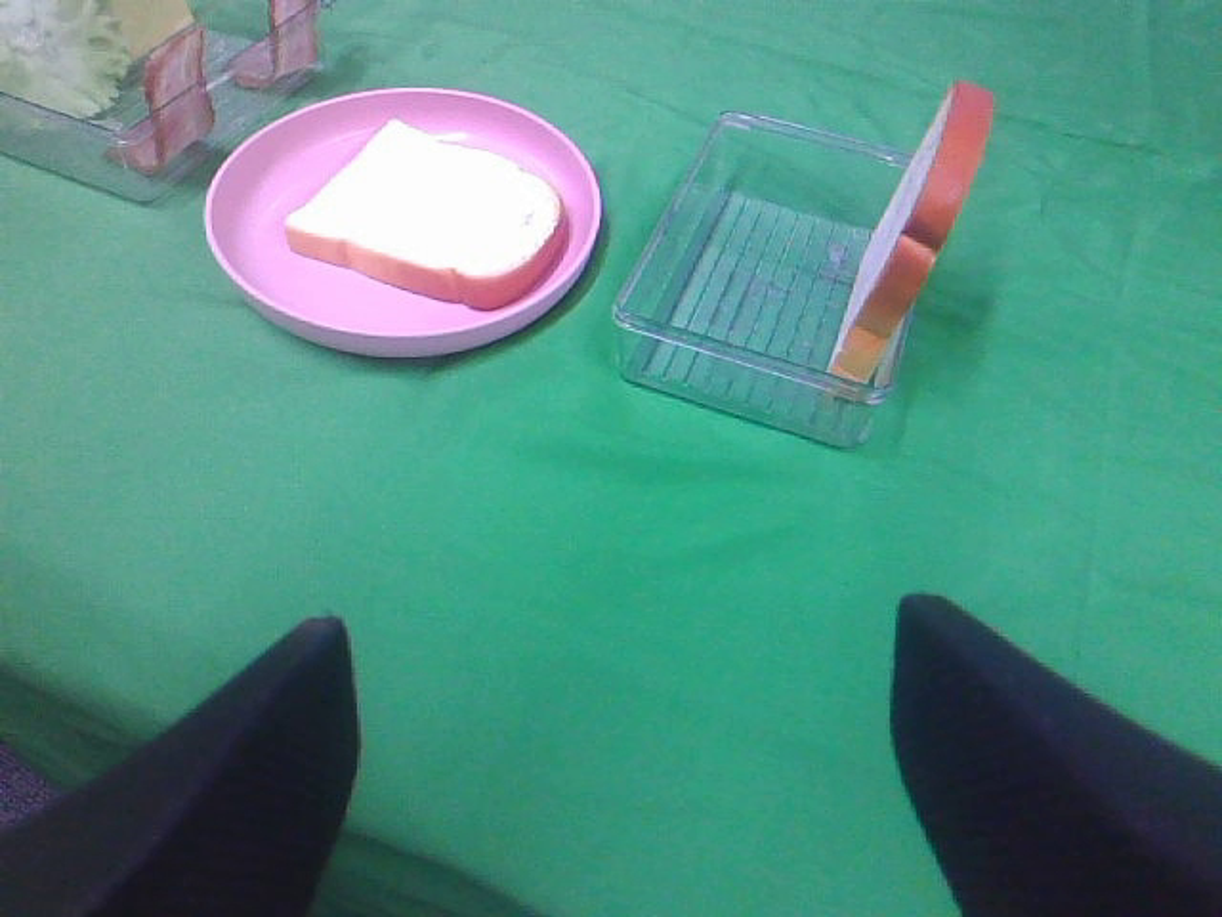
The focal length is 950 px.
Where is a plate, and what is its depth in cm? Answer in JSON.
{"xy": [333, 306], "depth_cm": 49.0}
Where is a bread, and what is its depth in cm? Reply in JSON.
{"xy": [440, 218], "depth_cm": 50.2}
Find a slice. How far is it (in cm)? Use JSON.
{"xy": [927, 201], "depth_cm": 39.7}
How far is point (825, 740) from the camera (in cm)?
36.0
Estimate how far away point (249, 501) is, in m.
0.415
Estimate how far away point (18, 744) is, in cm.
36.2
